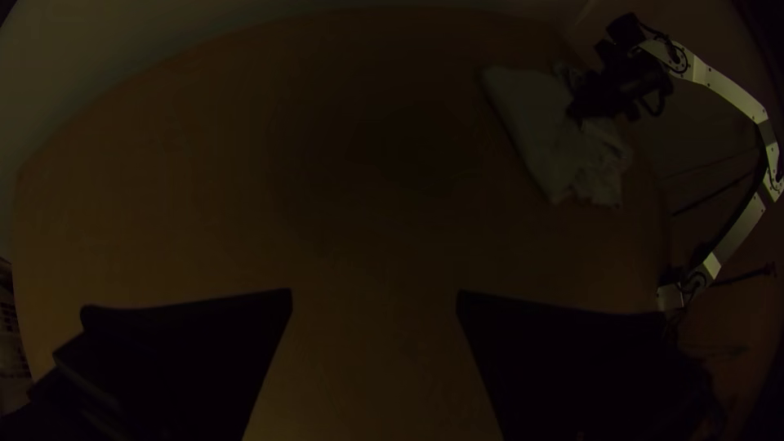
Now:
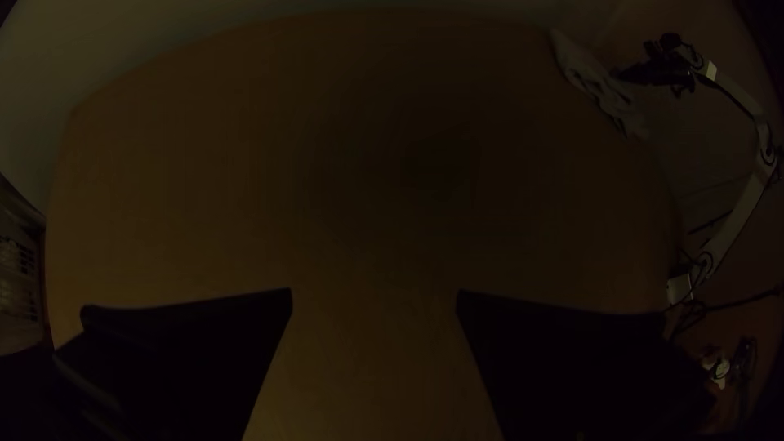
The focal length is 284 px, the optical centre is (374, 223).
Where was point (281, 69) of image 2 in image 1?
[209, 112]
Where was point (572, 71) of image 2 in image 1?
[550, 64]
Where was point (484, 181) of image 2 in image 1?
[455, 234]
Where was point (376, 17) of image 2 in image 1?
[322, 24]
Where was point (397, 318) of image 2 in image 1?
[364, 406]
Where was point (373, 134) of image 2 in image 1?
[319, 192]
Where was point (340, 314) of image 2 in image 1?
[305, 408]
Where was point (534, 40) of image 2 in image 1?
[507, 31]
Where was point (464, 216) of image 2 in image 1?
[432, 283]
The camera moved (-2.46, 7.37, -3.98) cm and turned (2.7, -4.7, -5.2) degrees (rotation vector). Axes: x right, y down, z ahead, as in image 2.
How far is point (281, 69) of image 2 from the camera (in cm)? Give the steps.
In image 1: (209, 112)
Lens distortion: too large to triangulate
Depth ≈ 30.0 cm
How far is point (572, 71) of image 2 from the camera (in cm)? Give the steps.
In image 1: (550, 64)
Lens distortion: too large to triangulate
Depth ≈ 45.3 cm
